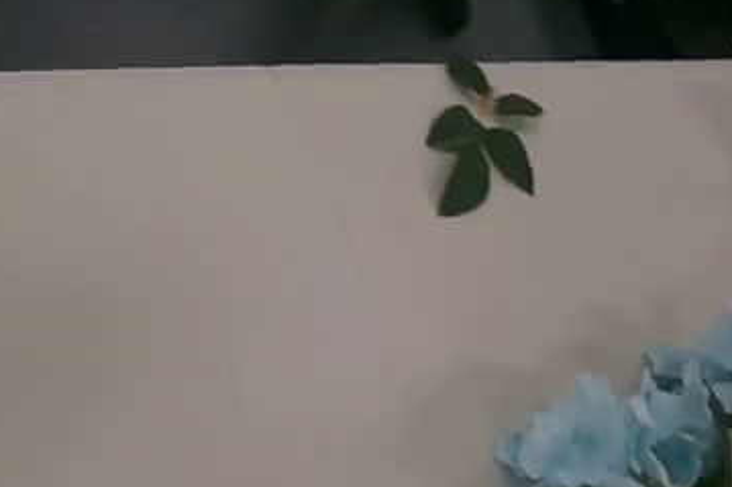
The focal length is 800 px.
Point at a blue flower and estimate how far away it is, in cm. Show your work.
Pixel: (673, 441)
Opposite edges: (638, 433), (717, 430)
Size in pixels = sqrt((717 - 638)^2 + (433 - 430)^2) = 79 px
Actual size: about 4.5 cm
Distance = focal length * actual size / size in pixels = 800 * 4.5 / 79 = 45.6 cm
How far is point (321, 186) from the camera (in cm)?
51.4
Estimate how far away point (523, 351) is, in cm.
53.5
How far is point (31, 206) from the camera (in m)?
0.421
